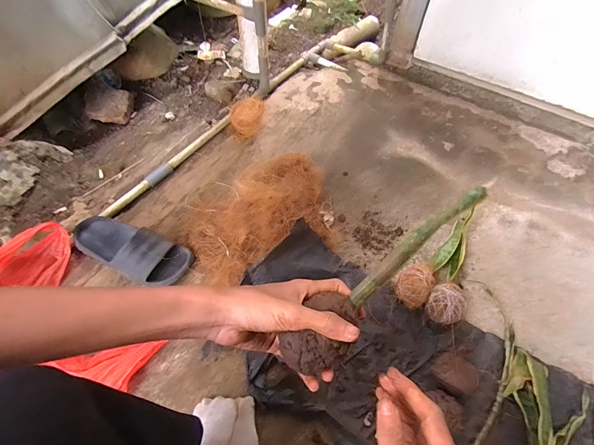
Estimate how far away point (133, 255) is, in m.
0.650
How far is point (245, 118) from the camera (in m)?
0.863
